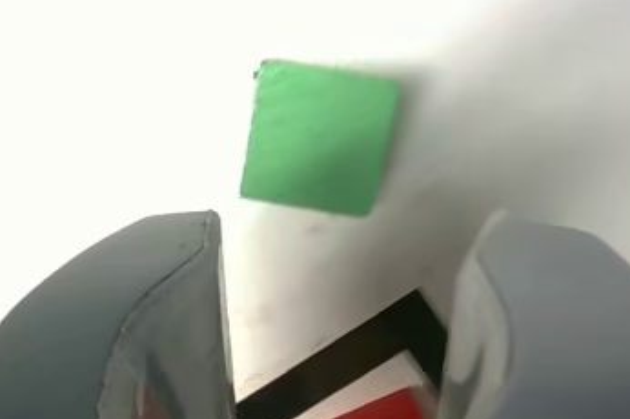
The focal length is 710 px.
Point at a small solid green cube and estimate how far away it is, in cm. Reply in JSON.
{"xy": [321, 121], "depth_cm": 20.5}
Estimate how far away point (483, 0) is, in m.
0.22
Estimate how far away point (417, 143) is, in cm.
24.1
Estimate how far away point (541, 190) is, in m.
0.24
